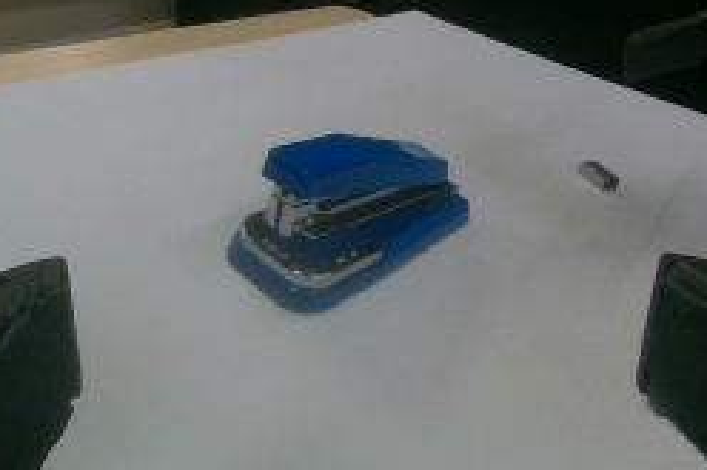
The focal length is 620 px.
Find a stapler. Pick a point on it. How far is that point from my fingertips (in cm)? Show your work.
Where the fingertips would meet: pixel (349, 283), depth ≈ 11.4 cm
Stapler: pixel (366, 203), depth ≈ 28.8 cm
Ahead = object depth − fingertip depth = 28.8 − 11.4 = 17.4 cm
Right of the fingertips ≈ 2.3 cm
Down from the fingertips ≈ -2.6 cm
Straight-line distance = √(ahead² + right² + down²) = √(17.4² + 2.3² + (-2.6)²) = 17.7 cm
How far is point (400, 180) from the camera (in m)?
0.290
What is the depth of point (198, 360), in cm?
23.2
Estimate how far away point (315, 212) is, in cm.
26.9
